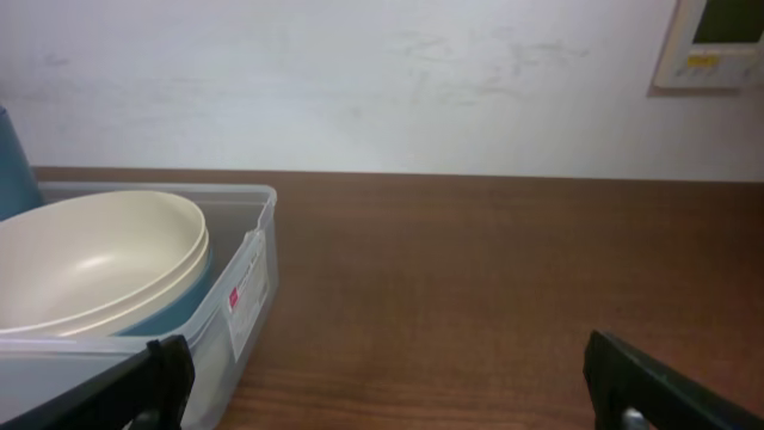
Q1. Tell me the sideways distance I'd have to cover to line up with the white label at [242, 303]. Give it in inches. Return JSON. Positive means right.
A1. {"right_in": -3.8}

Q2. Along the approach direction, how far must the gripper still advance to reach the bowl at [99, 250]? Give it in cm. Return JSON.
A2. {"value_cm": 22.7}

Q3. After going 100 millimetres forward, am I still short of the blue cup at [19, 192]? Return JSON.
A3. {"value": true}

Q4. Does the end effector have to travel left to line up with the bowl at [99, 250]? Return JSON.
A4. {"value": true}

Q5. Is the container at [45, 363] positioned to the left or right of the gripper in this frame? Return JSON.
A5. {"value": "left"}

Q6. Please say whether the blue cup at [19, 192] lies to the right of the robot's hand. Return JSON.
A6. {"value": false}

